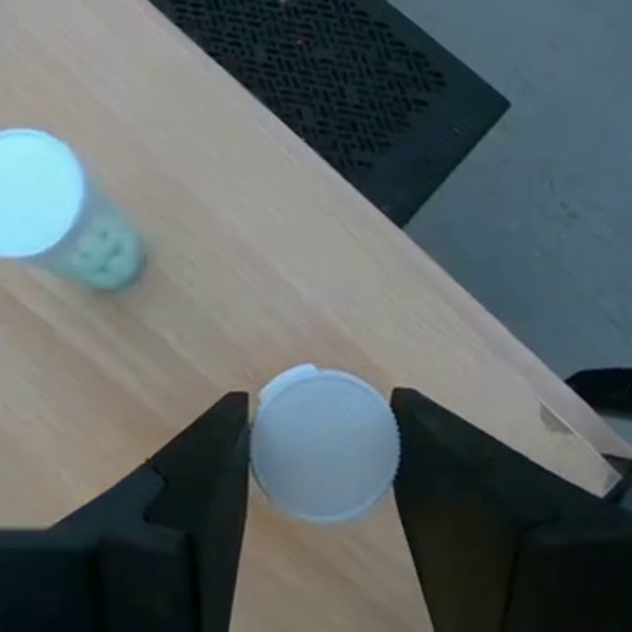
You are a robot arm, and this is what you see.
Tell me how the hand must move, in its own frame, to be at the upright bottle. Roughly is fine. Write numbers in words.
Right by zero centimetres, down by zero centimetres and back by one centimetre.
